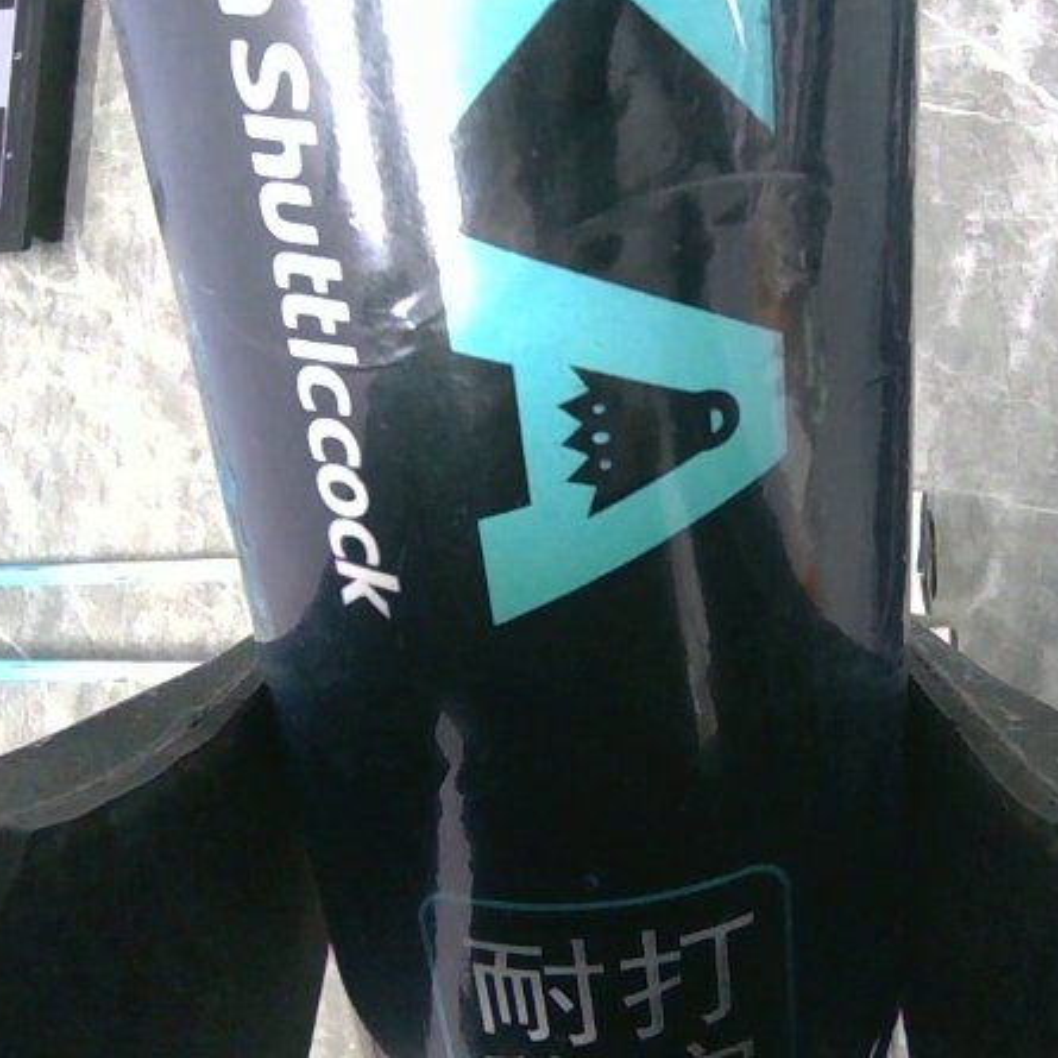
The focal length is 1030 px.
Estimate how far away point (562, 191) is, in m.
0.065
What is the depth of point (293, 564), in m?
0.080
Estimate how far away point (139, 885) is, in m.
0.081
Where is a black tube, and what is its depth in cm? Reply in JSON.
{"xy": [529, 131], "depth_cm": 6.3}
